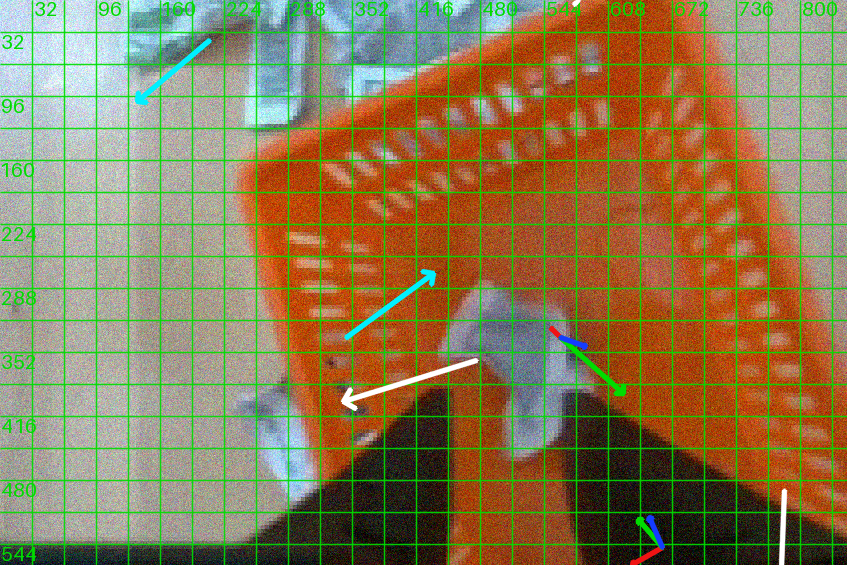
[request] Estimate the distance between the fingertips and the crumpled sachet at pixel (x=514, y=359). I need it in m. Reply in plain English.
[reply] Approximately 0.084 m.
